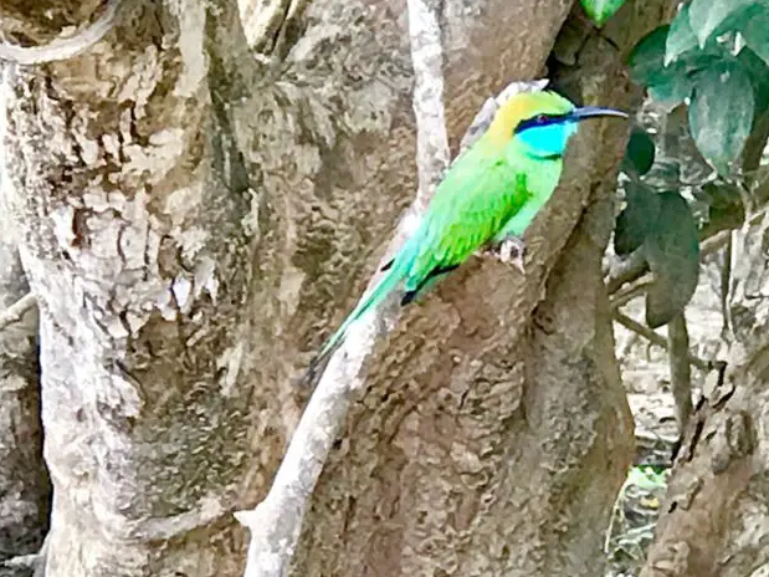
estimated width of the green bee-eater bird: 4 cm
